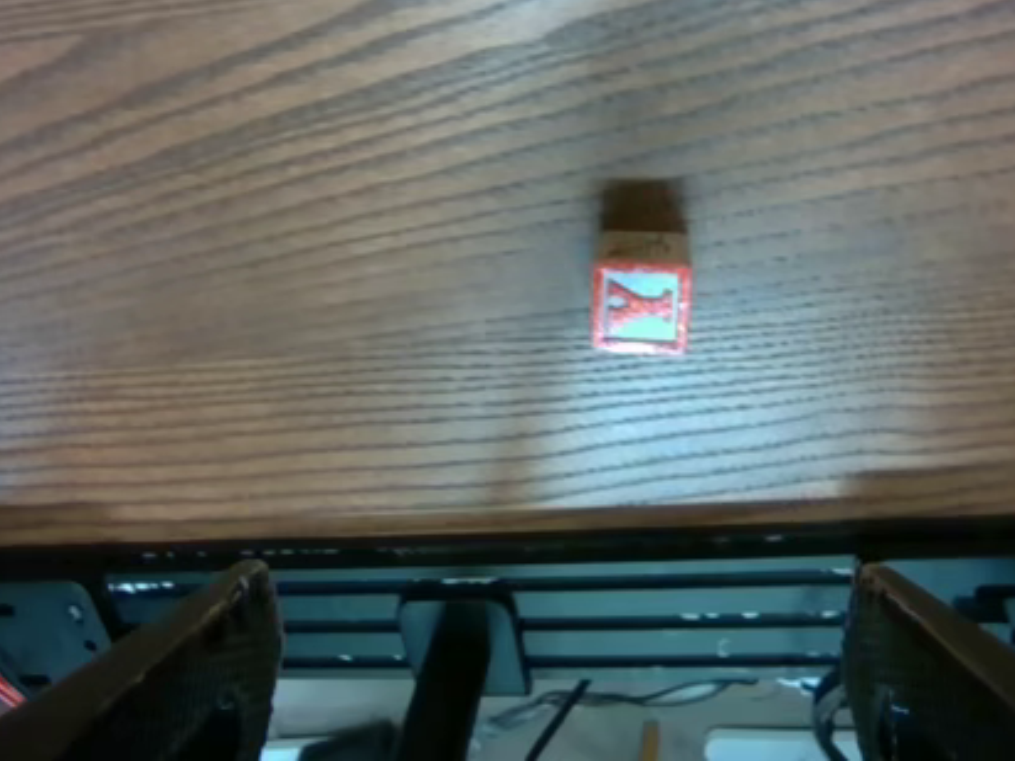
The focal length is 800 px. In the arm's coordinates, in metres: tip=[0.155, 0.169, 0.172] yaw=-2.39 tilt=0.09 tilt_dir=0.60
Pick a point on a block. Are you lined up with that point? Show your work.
Block: pixel (644, 294)
Spot straight below the gripper: (609, 197)
Offset right in the picture ≈ 0.011 m
Offset up in the picture ≈ -0.022 m
Picture right, in the arm's axes = (cos(yaw), sin(yaw)) = (cos(-2.39), sin(-2.39)) = (-0.731, -0.683)
Picture up, in the arm's axes = (-sin(yaw), cos(yaw)) = (0.683, -0.731)
Move = offset right × picture right + offset up × picture up = 0.011 × (-0.731, -0.683) + (-0.022) × (0.683, -0.731) = (-0.023, 0.009) m
New position = tip + move = (0.155, 0.169) + (-0.023, 0.009) = (0.132, 0.178) m
Length of the move = √((-0.023)² + 0.009²) = 0.025 m
Lined up (within 0.02 m)? 0.025 ≥ 0.02, so no
